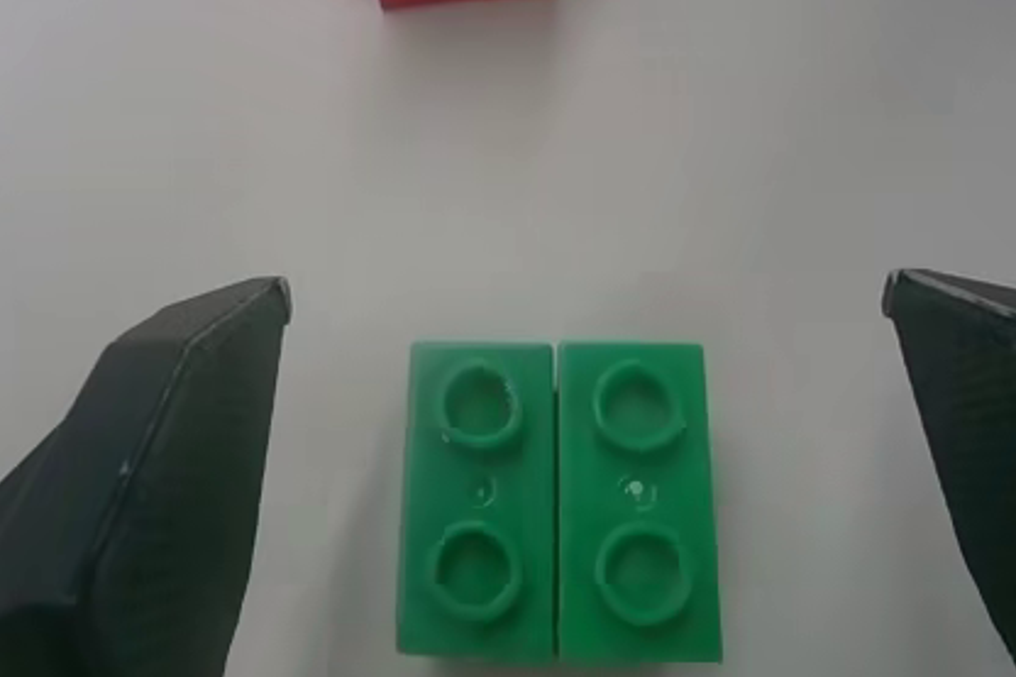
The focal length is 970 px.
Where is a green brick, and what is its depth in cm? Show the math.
Location: (638, 526)
Edge pixels: (641, 345), (641, 661)
Size in the image = 661 - 345 = 316 px
Physical size: about 3.2 cm
Depth = focal length * physical size / size in the image = 970 * 3.2 / 316 = 9.8 cm
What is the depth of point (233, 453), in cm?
8.2
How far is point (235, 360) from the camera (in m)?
0.09
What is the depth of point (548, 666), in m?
0.11
